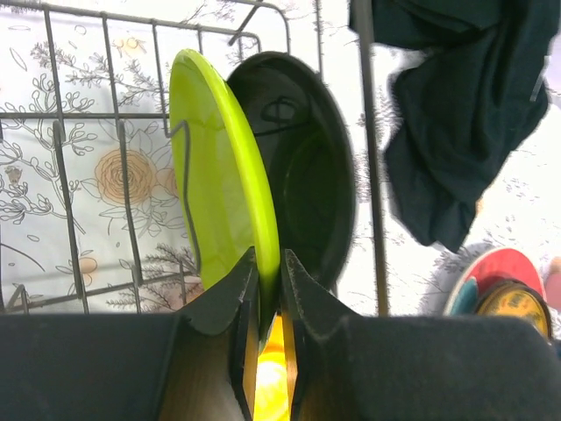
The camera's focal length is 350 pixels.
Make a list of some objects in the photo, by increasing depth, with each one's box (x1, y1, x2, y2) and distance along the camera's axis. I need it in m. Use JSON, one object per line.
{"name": "black bowl", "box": [228, 52, 356, 289], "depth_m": 0.174}
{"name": "black cloth", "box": [372, 0, 560, 252], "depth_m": 0.322}
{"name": "red plate", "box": [444, 247, 545, 315], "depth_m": 0.412}

